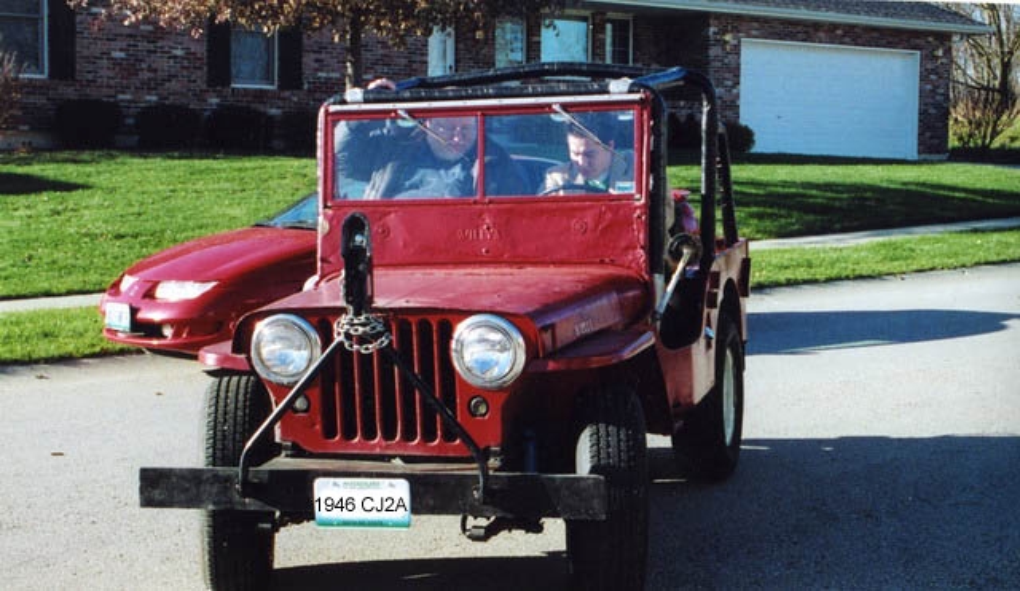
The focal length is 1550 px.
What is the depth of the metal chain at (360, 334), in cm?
480.9
